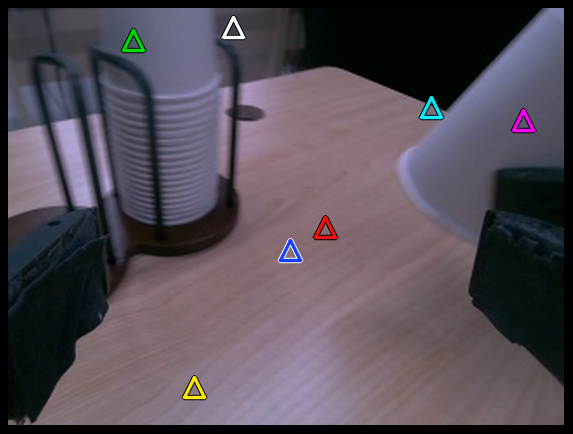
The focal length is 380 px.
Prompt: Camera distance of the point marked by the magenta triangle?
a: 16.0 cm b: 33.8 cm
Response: a: 16.0 cm

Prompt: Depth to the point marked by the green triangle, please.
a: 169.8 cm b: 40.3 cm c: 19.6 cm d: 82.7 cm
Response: c: 19.6 cm

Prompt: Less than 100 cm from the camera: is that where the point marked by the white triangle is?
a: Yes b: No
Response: b: No

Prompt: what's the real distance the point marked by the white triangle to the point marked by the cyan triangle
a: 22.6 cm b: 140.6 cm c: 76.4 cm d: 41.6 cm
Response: b: 140.6 cm

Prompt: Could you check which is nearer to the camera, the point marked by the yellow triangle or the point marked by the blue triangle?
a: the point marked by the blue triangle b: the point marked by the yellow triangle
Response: b: the point marked by the yellow triangle

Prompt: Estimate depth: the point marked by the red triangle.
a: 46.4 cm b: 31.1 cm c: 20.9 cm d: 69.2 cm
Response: b: 31.1 cm

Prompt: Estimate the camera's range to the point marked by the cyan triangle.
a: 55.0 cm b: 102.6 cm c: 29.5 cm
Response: a: 55.0 cm

